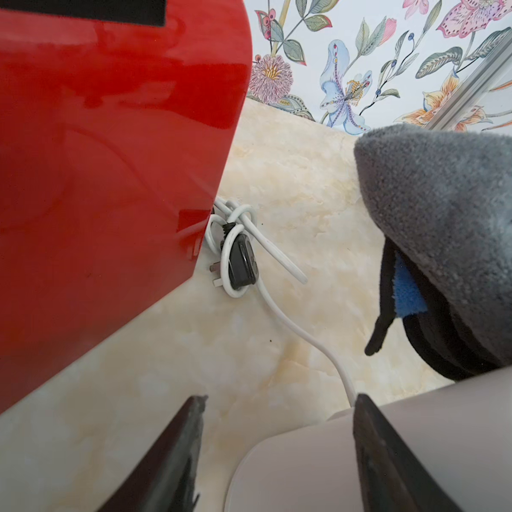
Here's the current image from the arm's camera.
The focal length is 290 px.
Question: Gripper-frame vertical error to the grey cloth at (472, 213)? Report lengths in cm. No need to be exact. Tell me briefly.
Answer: Go 6 centimetres up.

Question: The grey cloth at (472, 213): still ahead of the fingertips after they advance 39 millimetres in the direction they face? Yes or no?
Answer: No.

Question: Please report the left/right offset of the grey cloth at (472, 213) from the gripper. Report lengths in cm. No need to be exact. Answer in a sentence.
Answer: The side-to-side move that centers the gripper on the grey cloth at (472, 213) is 6 centimetres to the right.

